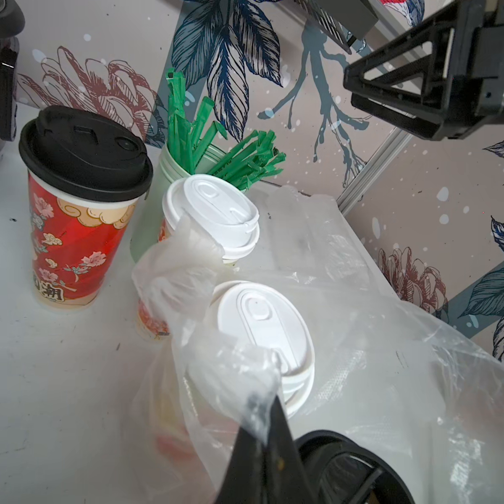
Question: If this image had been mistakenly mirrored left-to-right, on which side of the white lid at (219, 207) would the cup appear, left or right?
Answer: Right

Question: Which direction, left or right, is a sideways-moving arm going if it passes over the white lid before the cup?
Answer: Left

